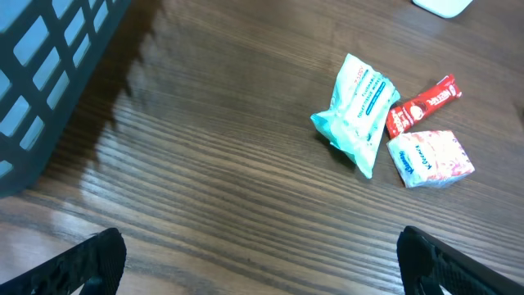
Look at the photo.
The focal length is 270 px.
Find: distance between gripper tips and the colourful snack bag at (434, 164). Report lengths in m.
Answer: Around 0.243 m to the colourful snack bag at (434, 164).
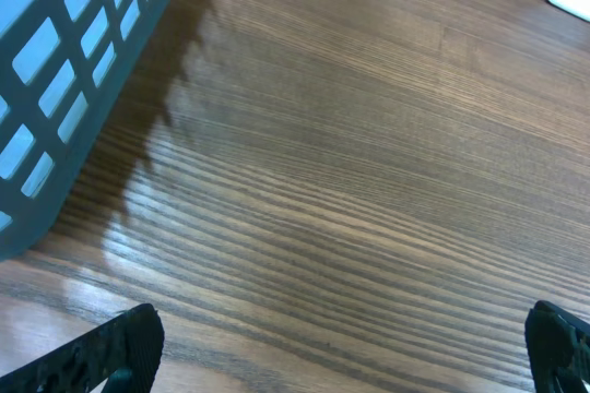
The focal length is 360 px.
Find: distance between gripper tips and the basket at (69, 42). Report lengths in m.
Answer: Around 0.166 m to the basket at (69, 42).
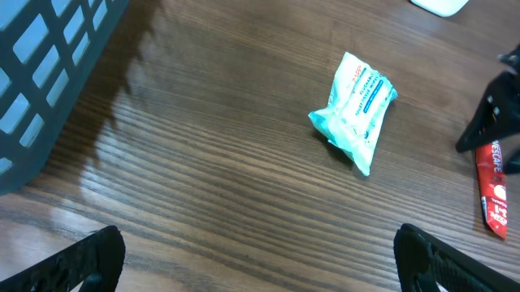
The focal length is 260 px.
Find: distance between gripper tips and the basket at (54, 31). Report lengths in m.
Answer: Around 0.166 m to the basket at (54, 31).
